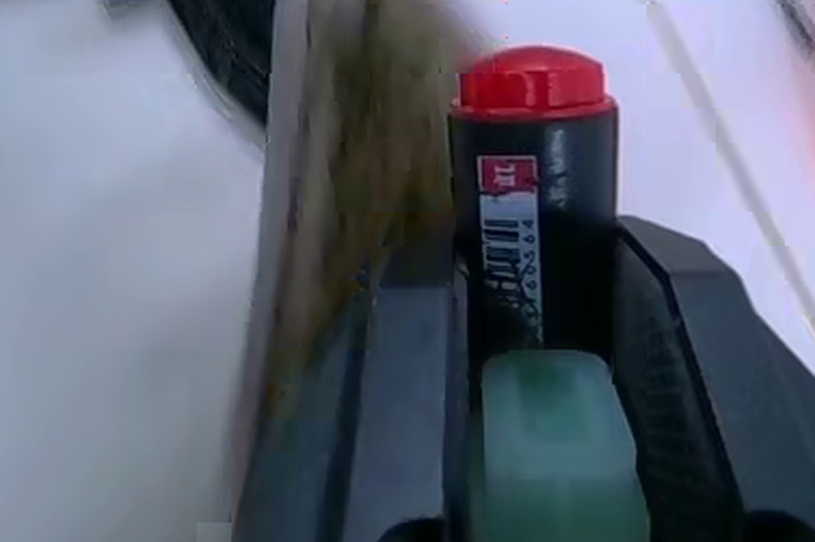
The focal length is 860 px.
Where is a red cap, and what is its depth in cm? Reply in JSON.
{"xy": [519, 80], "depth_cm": 8.9}
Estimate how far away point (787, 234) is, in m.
0.344
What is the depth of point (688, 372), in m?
0.068
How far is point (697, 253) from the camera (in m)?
0.085
